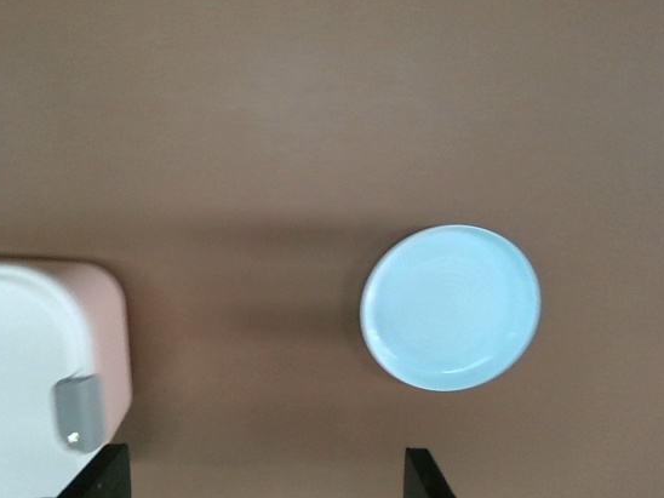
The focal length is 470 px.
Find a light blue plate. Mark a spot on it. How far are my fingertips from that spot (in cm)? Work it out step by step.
Where the fingertips would meet: pixel (271, 458), depth ≈ 16.4 cm
Light blue plate: pixel (451, 304), depth ≈ 50.7 cm
Forward = object depth − fingertip depth = 50.7 − 16.4 = 34.3 cm
Right of the fingertips ≈ 17.2 cm
Down from the fingertips ≈ -4.2 cm
Straight-line distance = √(forward² + right² + down²) = √(34.3² + 17.2² + (-4.2)²) = 38.6 cm
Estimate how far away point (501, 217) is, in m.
0.48
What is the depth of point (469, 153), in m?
0.47
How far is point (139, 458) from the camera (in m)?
0.57
